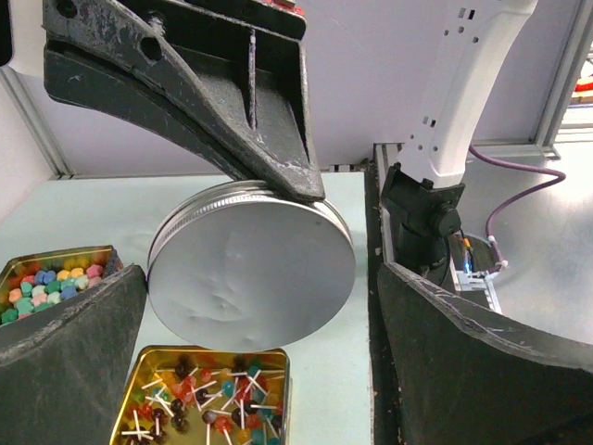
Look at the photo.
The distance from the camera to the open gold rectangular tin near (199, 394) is 44 cm.
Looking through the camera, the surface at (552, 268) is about 54 cm away.
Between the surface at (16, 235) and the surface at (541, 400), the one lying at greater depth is the surface at (16, 235).
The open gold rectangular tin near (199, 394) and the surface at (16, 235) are 53 cm apart.
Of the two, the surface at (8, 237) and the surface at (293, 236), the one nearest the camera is the surface at (293, 236).
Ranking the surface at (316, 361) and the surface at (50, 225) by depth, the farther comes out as the surface at (50, 225).
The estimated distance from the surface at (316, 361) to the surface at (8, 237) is 63 cm.
